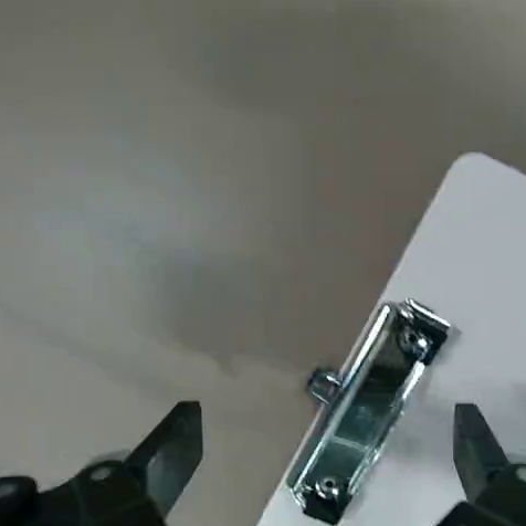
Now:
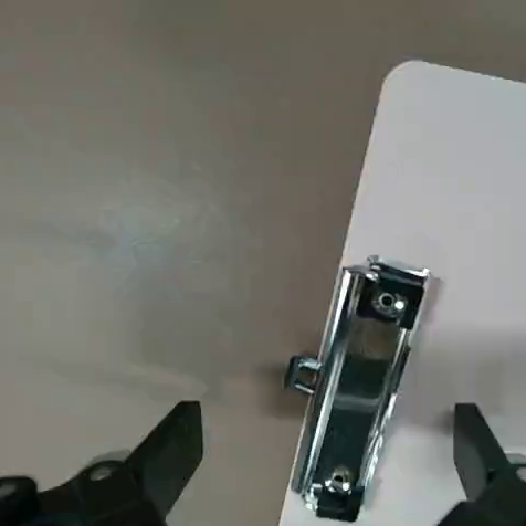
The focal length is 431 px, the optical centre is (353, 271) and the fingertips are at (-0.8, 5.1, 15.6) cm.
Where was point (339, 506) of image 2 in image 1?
[326, 509]
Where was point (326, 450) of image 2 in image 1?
[325, 458]
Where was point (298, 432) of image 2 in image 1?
[301, 437]
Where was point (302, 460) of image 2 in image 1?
[301, 462]
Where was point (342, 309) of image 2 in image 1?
[374, 336]
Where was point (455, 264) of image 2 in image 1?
[476, 322]
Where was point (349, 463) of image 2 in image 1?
[342, 473]
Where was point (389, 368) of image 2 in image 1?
[400, 395]
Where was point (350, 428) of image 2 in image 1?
[352, 442]
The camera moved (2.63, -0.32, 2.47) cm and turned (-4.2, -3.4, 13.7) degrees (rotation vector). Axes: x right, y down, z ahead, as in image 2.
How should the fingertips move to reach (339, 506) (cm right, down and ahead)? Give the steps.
In image 1: (326, 509)
Lens distortion: small
Without the rotation = (326, 509) rotated by (4.2, 3.4, -13.7) degrees = (403, 467)
Parallax in x = 403 - 339 = 64 px
Pixels from centre = 403 - 353 = 50 px
Depth = (focal length * move right - pixels from centre * move ahead) / parallax = (431 * 2.63 - 50 * 2.47) / 64 = (1133.53 - 123.5) / 64 = 1010.03 / 64 = 15.8 cm
Right of the camera = (x - centre x) * depth / focal length = (339 - 353) * 15.8 / 431 = -0.5 cm
Down from the camera = (y - centre y) * depth / focal length = (506 - 271) * 15.8 / 431 = 8.6 cm
From the fingertips = (right, down, depth) - fingertips = (-0.5, 8.6, 15.8) - (-0.8, 5.1, 15.6) = (0.3, 3.5, 0.2) cm
Would closing now pinch that exact spot? no
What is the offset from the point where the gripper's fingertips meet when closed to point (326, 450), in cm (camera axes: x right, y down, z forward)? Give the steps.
In image 1: (325, 458)
Lens distortion: small
Without the rotation = (325, 458) rotated by (4.2, 3.4, -13.7) degrees = (391, 420)
Parallax in x = 391 - 326 = 65 px
Pixels from centre = 391 - 353 = 38 px
Depth = (focal length * move right - pixels from centre * move ahead) / parallax = (431 * 2.63 - 38 * 2.47) / 65 = (1133.53 - 93.86) / 65 = 1039.67 / 65 = 16.0 cm
Right of the camera = (x - centre x) * depth / focal length = (326 - 353) * 16.0 / 431 = -1.0 cm
Down from the camera = (y - centre y) * depth / focal length = (450 - 271) * 16.0 / 431 = 6.6 cm
From the fingertips = (right, down, depth) - fingertips = (-1.0, 6.6, 16.0) - (-0.8, 5.1, 15.6) = (-0.2, 1.5, 0.4) cm
Would closing now pinch that exact spot? maybe
